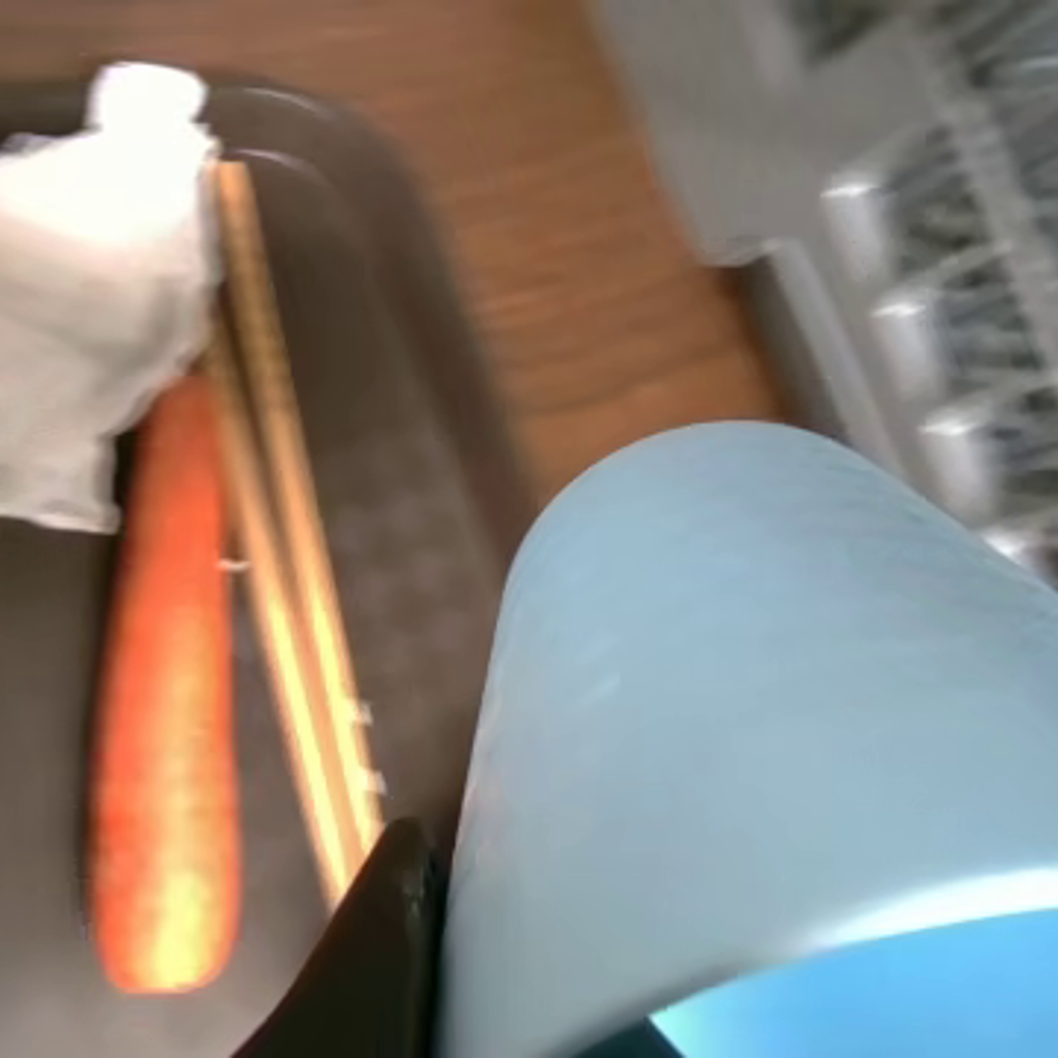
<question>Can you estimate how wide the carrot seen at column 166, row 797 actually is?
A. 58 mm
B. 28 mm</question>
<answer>B.</answer>
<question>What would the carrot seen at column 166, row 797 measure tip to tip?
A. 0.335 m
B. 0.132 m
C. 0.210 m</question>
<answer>B.</answer>
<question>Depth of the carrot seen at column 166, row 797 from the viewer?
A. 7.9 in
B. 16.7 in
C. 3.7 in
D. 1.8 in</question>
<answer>A.</answer>
